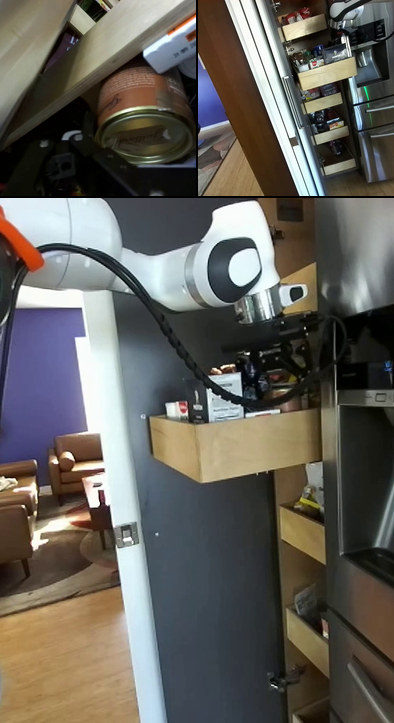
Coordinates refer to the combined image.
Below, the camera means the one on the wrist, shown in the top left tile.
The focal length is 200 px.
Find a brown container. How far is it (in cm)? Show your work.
Location: (130, 89)
Edges: (97, 128), (188, 98)
Apparent span = sqrt((188 - 97)^2 + (128 - 98)^2) = 96 px
Real span: about 6.9 cm
Distance = focal length * real span / apparent span = 200 * 6.9 / 96 = 14.4 cm
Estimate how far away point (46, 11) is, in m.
0.184
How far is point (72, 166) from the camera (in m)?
0.117
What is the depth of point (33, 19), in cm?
16.4
